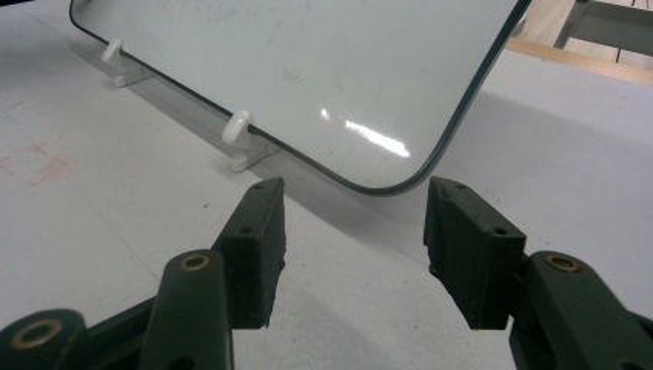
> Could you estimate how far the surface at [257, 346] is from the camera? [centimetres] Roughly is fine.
about 14 cm
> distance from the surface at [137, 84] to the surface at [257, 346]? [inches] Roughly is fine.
about 10 in
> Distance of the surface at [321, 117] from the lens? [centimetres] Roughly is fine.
about 18 cm
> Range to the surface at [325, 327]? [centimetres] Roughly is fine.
about 15 cm
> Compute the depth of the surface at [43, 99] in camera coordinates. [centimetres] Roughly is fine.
about 28 cm
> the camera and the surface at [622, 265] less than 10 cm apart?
nope
